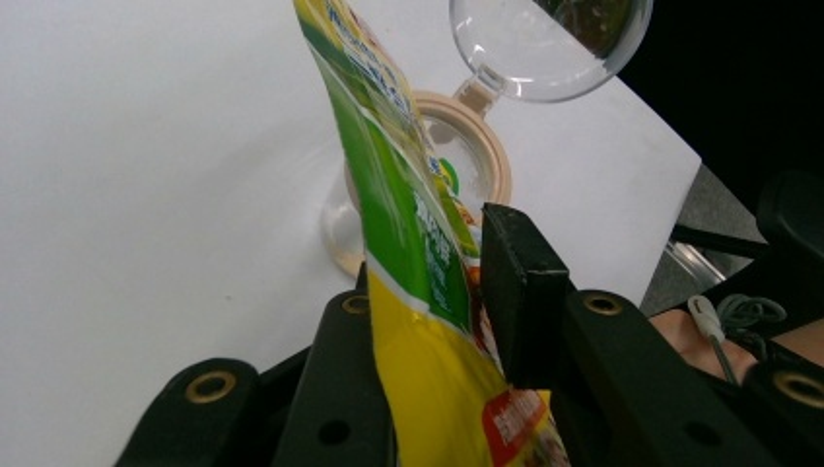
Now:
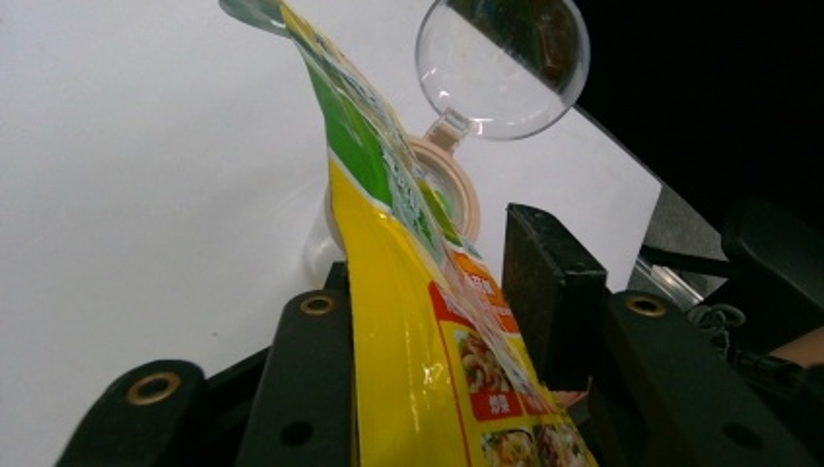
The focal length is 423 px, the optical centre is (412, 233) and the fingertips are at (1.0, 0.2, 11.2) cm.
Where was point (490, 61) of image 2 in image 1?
[533, 13]
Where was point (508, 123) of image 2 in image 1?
[550, 84]
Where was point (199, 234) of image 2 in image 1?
[212, 194]
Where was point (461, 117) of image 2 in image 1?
[496, 76]
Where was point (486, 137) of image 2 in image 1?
[523, 98]
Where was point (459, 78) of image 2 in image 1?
[497, 31]
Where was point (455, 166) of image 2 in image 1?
[487, 129]
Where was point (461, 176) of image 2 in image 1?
[492, 140]
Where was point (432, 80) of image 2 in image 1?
[466, 32]
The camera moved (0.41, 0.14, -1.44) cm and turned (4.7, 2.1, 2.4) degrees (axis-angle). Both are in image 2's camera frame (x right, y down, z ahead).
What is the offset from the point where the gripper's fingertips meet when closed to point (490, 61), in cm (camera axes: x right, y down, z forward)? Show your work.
Same point in image 1: (533, 13)
Lens distortion: small
Corrected for the turn = (533, 13) rotated by (-4.7, -2.1, -2.4) degrees = (504, 53)
Parallax in x = 504 - 490 = 14 px
Pixels from centre = 504 - 412 = 92 px
Depth = (focal length * move right - pixels from centre * move ahead) / parallax = (423 * 0.41 - 92 * (-1.44)) / 14 = (173.43 - (-132.48)) / 14 = 305.91 / 14 = 21.9 cm
Right of the camera = (x - centre x) * depth / focal length = (490 - 412) * 21.9 / 423 = 4.0 cm
Down from the camera = (y - centre y) * depth / focal length = (61 - 233) * 21.9 / 423 = -8.9 cm
Offset = (right, down, depth) - fingertips = (4.0, -8.9, 21.9) - (1.0, 0.2, 11.2) = (3.0, -9.1, 10.7) cm
Between the fingers? no
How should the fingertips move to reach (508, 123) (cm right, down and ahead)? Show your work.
Same point in image 1: (550, 84)
Lens distortion: small
Corrected for the turn = (550, 84) rotated by (-4.7, -2.1, -2.4) degrees = (524, 118)
Parallax in x = 524 - 508 = 16 px
Pixels from centre = 524 - 412 = 112 px
Depth = (focal length * move right - pixels from centre * move ahead) / parallax = (423 * 0.41 - 112 * (-1.44)) / 16 = (173.43 - (-161.28)) / 16 = 334.71 / 16 = 20.9 cm
Right of the camera = (x - centre x) * depth / focal length = (508 - 412) * 20.9 / 423 = 4.7 cm
Down from the camera = (y - centre y) * depth / focal length = (123 - 233) * 20.9 / 423 = -5.4 cm
Offset = (right, down, depth) - fingertips = (4.7, -5.4, 20.9) - (1.0, 0.2, 11.2) = (3.7, -5.6, 9.7) cm
Between the fingers? no
